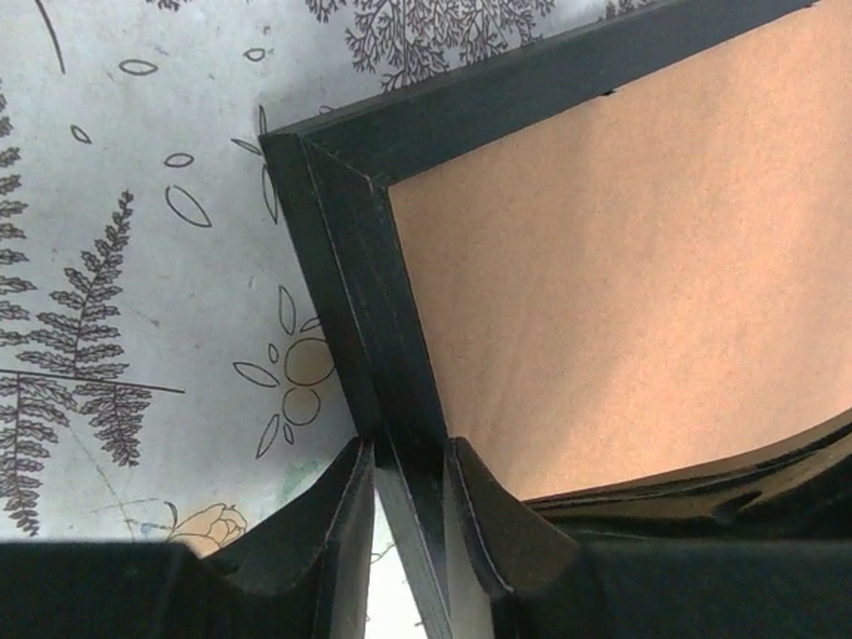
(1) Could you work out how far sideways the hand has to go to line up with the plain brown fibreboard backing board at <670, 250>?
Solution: right: 8.3 cm
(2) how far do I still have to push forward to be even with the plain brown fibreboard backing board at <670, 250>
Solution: 7.7 cm
